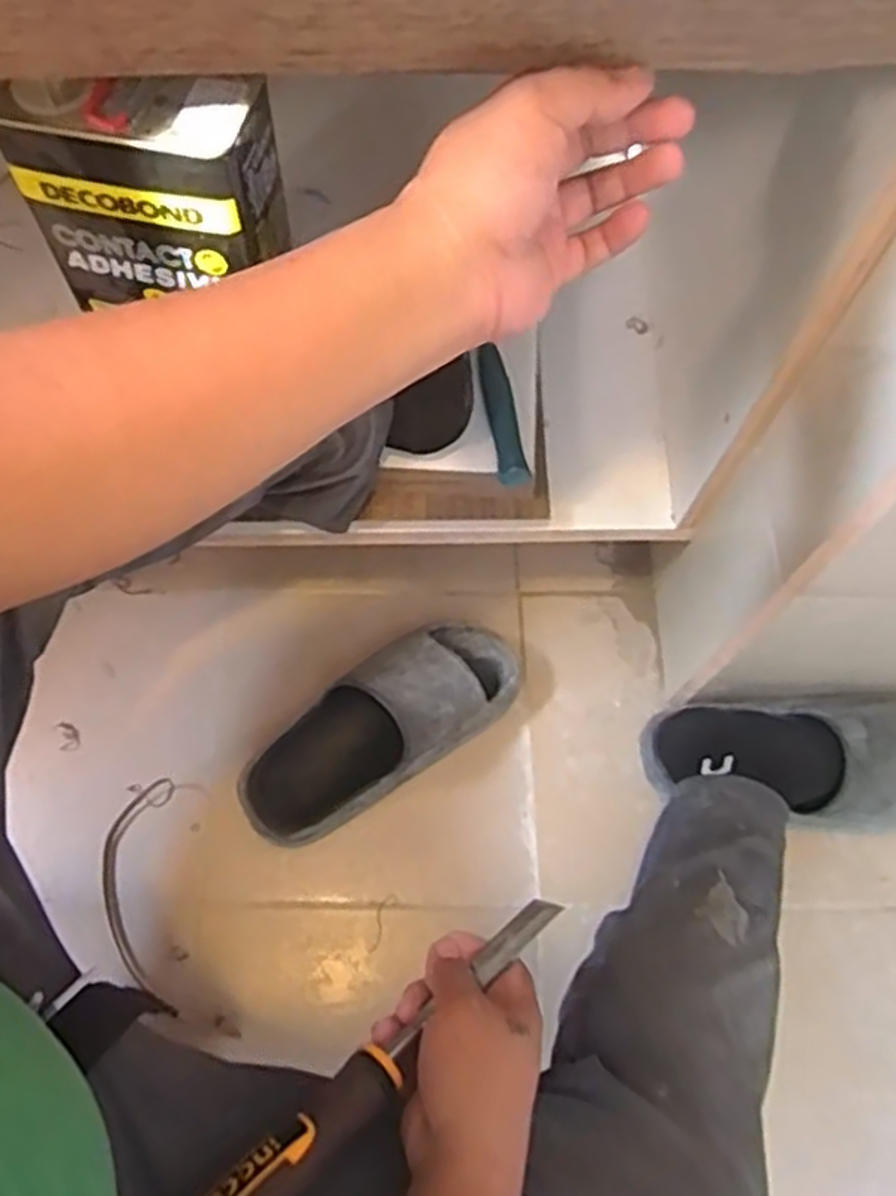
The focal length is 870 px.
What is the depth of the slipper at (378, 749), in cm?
80.0
